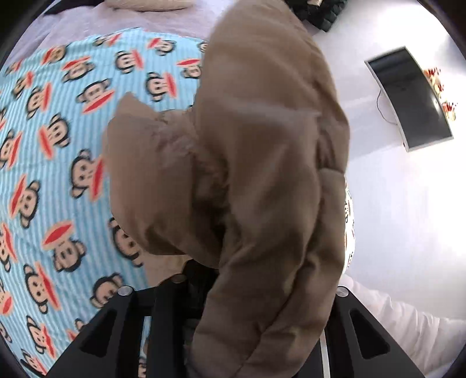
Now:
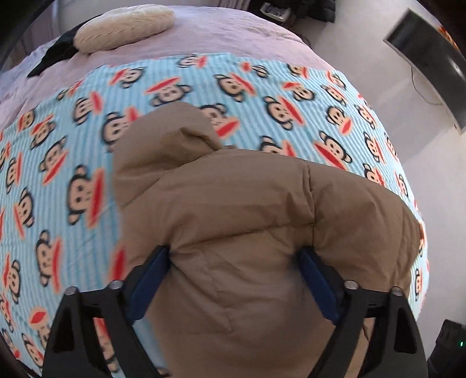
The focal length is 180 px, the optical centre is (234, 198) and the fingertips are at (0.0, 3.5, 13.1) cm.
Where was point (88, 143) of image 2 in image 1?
[134, 91]
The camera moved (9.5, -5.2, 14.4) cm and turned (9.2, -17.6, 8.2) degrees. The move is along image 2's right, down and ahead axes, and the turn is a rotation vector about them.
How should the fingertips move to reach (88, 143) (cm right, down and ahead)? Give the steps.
Same point in image 1: (134, 91)
Lens distortion: too large to triangulate
Estimated depth: about 19.5 cm
Right of the camera: about -22.1 cm
Down from the camera: about -8.3 cm
From the fingertips = (right, down, depth) - fingertips = (-22.1, -8.3, 19.5) - (0.0, 3.5, 13.1) = (-22.1, -11.8, 6.4) cm
Between the fingers? no
